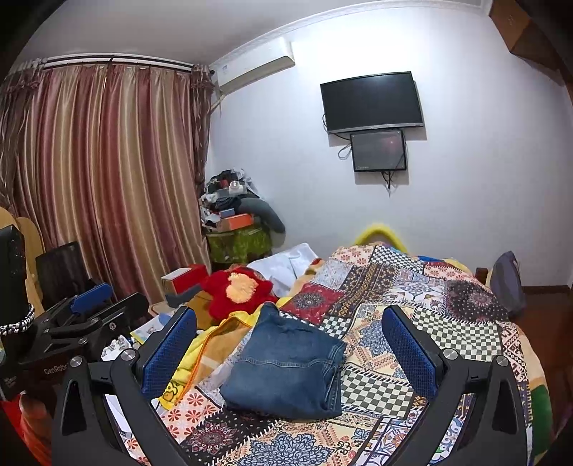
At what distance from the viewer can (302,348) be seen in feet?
1.486

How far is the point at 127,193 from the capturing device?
4.580 feet

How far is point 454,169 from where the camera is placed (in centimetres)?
120.0

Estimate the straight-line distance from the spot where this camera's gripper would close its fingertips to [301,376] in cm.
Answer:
32.4

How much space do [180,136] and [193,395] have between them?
216.0cm

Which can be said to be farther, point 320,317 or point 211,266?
point 211,266

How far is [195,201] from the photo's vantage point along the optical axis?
6.345ft

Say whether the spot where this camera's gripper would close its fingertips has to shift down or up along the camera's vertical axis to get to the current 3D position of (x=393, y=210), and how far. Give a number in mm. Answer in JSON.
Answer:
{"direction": "up", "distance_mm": 278}

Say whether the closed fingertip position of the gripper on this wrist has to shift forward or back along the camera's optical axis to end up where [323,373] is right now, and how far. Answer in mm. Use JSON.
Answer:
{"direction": "forward", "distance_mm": 224}

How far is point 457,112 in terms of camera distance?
1032 mm

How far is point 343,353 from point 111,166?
76.14 inches

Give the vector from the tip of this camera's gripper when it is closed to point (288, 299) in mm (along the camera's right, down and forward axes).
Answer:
(-3, 173, 646)

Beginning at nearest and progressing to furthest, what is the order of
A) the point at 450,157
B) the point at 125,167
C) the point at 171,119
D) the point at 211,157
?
the point at 450,157 < the point at 125,167 < the point at 171,119 < the point at 211,157

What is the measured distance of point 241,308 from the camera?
2.575 feet

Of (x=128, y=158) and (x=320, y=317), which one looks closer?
(x=320, y=317)

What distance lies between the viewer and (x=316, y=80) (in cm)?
149.0

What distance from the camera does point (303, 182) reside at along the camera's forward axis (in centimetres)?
187.1

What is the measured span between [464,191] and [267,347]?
1640 mm

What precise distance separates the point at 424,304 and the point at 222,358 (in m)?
0.582

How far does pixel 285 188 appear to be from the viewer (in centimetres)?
197.8

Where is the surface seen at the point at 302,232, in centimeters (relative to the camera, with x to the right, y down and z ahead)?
(11.9, -8.7, 202.4)

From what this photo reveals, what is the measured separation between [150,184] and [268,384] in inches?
74.00

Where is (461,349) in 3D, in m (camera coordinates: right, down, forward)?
(0.420, 0.263, 0.362)

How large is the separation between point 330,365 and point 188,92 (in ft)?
8.742

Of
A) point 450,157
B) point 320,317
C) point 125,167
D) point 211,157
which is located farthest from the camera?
point 211,157

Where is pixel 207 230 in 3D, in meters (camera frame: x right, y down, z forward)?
(-0.737, -0.102, 1.908)

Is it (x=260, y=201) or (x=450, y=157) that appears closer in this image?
(x=450, y=157)
